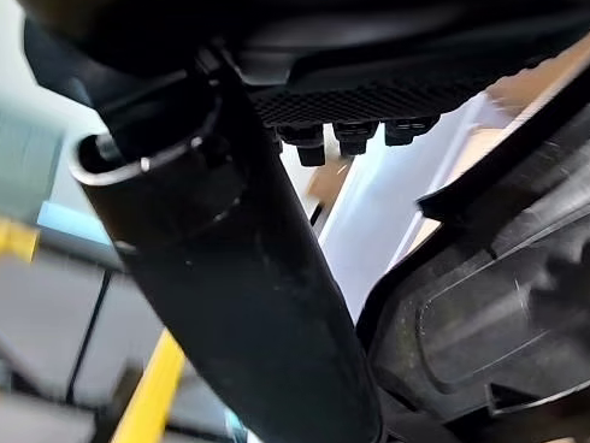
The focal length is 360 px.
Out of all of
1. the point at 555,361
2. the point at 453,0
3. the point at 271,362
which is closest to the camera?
the point at 453,0

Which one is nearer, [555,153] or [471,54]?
[471,54]

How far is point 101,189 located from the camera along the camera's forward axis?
0.05 m

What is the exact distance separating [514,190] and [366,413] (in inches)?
5.42

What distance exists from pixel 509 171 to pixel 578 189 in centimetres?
3.1

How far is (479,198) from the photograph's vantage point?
7.23 inches

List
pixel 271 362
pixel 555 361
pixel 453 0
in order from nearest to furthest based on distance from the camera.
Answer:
pixel 453 0, pixel 271 362, pixel 555 361

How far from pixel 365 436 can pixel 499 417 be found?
3.23 inches

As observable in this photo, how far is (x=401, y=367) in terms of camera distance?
188 mm

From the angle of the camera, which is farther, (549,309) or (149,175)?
(549,309)

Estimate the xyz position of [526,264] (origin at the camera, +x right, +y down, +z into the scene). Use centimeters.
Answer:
(10.3, 1.9, 15.4)

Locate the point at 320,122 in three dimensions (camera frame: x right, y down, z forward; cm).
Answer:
(0.5, -1.9, 7.3)

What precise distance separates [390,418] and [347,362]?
7.3cm

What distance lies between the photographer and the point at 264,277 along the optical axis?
0.194ft

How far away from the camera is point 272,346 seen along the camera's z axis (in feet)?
0.21

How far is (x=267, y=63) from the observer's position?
5.3cm

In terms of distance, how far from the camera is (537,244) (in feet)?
0.50

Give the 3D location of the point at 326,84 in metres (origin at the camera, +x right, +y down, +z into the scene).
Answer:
(0.005, -0.021, 0.059)

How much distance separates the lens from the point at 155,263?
5.6cm

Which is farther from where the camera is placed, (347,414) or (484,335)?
(484,335)

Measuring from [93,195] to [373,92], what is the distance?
0.151 ft

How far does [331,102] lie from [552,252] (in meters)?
0.14

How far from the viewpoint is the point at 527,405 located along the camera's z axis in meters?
0.12
